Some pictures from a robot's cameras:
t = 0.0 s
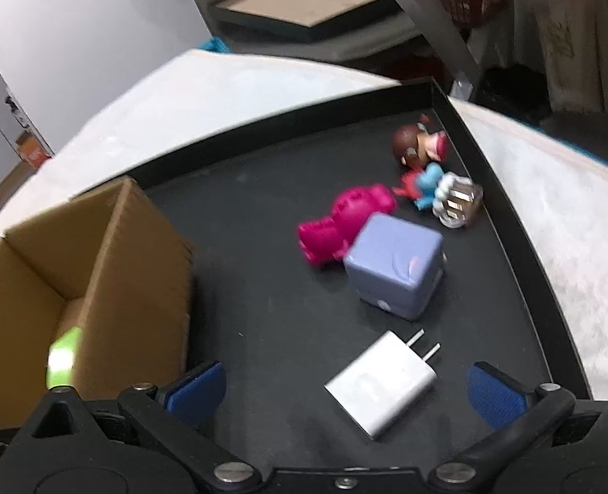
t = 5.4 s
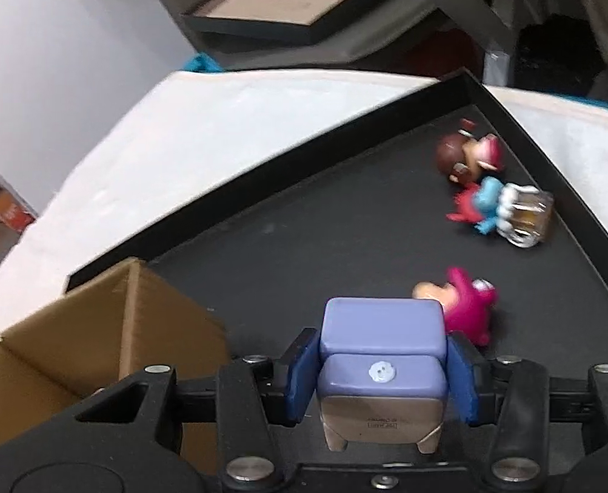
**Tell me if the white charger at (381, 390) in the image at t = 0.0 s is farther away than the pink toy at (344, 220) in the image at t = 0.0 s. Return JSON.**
{"result": false}

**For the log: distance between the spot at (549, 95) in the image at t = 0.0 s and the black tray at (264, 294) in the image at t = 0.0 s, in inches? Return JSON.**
{"result_in": 23}

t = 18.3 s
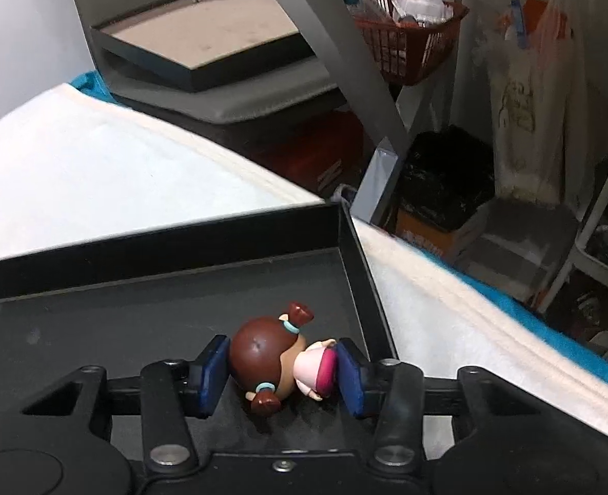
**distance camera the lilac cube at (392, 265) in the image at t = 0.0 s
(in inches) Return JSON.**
{"result_in": 7}

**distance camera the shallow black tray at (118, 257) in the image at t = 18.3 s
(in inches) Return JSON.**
{"result_in": 7}

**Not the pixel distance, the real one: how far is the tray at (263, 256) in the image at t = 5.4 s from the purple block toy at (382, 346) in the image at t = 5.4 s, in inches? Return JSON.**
{"result_in": 8}

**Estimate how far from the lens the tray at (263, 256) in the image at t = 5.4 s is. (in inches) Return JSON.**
{"result_in": 13}

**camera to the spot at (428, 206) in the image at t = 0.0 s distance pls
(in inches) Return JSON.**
{"result_in": 10}

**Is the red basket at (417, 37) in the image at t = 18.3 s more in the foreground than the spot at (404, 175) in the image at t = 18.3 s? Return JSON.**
{"result": true}

